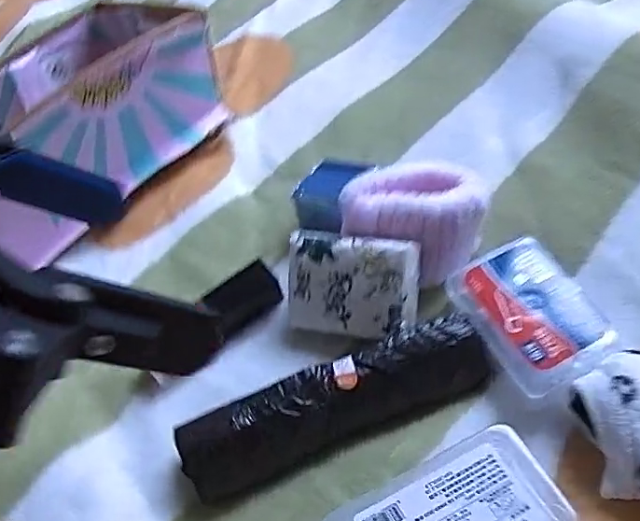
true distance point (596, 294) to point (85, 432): 0.275m
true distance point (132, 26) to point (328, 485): 0.402m
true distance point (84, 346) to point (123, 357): 0.014m
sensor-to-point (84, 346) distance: 0.114m
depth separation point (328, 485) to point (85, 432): 0.040m
